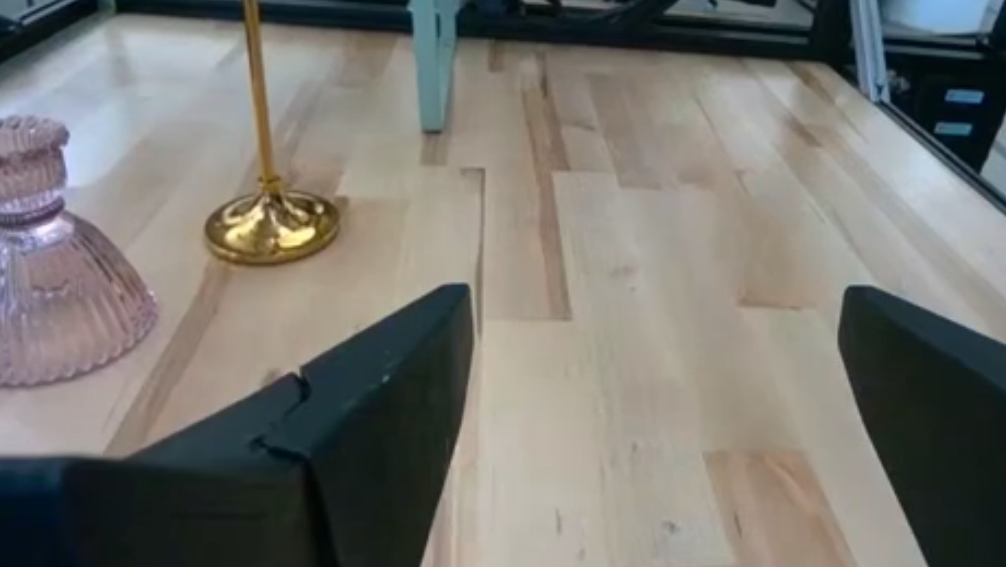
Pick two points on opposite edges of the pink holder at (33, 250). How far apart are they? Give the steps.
True size ≈ 10.1 cm
Edges: (33, 116), (61, 381)
Apparent size = √((61 − 33)² + (381 − 116)²) = 266 px
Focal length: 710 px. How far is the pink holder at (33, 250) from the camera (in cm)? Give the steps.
Distance = focal length × true size / apparent size = 710 × 10.1 / 266 = 27.0 cm
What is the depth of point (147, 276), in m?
0.310
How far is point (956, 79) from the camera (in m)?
0.812
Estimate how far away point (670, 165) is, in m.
0.450
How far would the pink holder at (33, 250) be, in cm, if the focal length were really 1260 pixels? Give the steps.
Distance = focal length × true size / apparent size = 1260 × 10.1 / 266 = 47.8 cm
